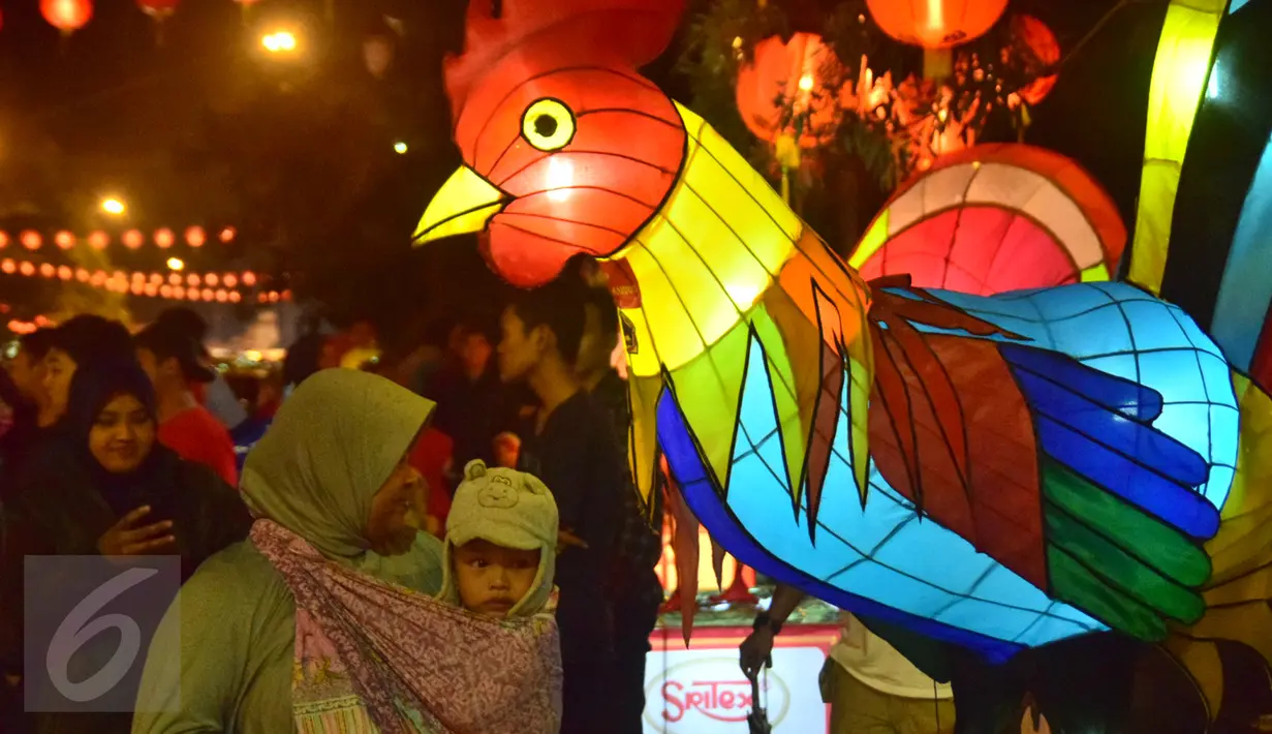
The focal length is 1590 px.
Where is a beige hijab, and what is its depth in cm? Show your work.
Position in the image: (340, 468)
Edge pixels: (324, 371), (355, 568)
Size in the image = √((355 − 324)² + (568 − 371)²) = 199 px
Actual size ≈ 28.7 cm
Distance from the camera = focal length × actual size ÷ size in the image = 1590 × 28.7 ÷ 199 = 229.3 cm
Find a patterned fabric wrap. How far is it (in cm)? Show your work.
Position in the image: (407, 654)
Edge pixels: (252, 540), (560, 710)
Size in the image = √((560 − 252)² + (710 − 540)²) = 352 px
Actual size ≈ 52.2 cm
Distance from the camera = focal length × actual size ÷ size in the image = 1590 × 52.2 ÷ 352 = 235.8 cm
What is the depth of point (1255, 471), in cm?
268.2
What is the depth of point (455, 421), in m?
3.052
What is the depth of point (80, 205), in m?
3.184
